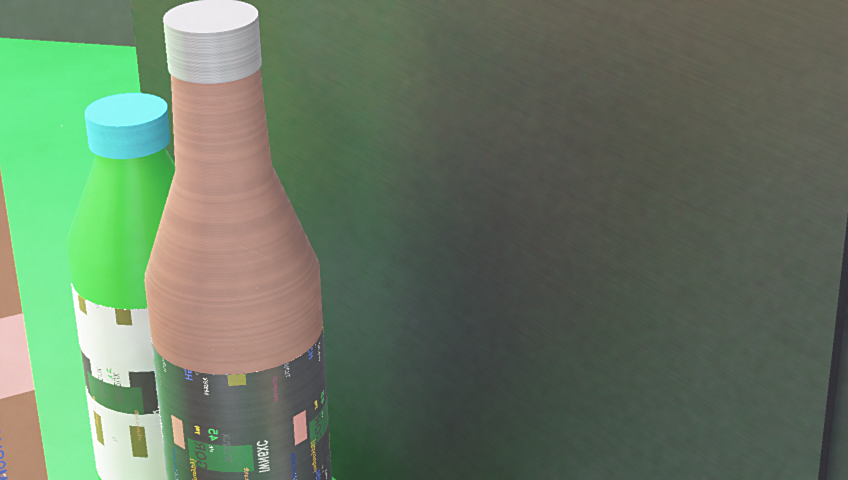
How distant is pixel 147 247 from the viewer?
24.40 inches

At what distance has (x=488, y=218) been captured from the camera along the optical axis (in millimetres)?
551

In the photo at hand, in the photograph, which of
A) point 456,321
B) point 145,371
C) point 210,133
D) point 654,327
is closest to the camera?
point 654,327

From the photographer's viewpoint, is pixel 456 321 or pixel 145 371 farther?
pixel 145 371

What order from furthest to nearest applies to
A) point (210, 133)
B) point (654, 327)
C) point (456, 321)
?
point (456, 321) > point (210, 133) > point (654, 327)

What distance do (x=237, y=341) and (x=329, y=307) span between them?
0.106 meters

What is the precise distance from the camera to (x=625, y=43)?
0.469 meters

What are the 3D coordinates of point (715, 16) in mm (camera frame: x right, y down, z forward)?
(76, -58, 437)

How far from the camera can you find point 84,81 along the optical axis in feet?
3.568

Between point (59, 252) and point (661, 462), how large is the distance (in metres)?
0.458

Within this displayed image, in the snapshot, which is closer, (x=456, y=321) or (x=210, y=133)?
(x=210, y=133)

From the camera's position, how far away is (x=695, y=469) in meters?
0.502

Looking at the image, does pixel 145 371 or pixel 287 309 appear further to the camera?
pixel 145 371

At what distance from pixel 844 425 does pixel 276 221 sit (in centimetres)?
20.1

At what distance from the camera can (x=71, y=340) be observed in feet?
2.640

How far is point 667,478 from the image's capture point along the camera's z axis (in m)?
0.514

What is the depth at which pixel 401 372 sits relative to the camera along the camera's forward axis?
62.8 cm

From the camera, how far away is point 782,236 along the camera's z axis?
1.449 feet

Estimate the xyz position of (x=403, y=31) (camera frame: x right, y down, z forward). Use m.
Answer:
(-0.007, -0.069, 0.558)

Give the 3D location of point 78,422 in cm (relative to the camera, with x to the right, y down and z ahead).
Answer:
(-15.3, 8.1, 74.3)

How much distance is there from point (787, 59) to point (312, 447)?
0.809 ft

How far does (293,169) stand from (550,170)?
0.528 feet

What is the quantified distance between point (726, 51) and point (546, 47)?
0.075 m
